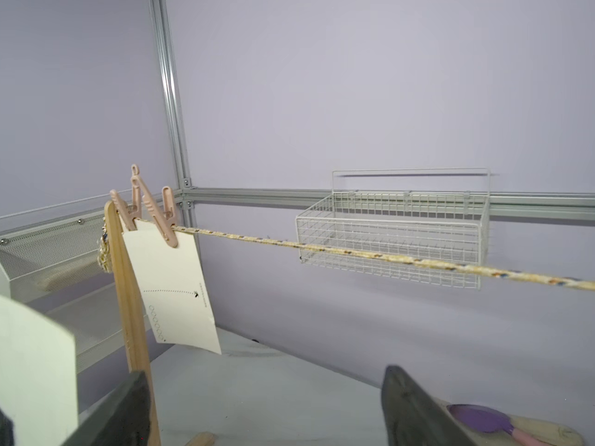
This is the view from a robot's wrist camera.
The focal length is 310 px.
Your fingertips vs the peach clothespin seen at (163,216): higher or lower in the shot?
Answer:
lower
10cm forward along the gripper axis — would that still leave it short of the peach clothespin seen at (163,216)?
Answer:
yes
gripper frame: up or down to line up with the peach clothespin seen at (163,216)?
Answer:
down
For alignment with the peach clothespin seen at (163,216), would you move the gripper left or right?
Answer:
left
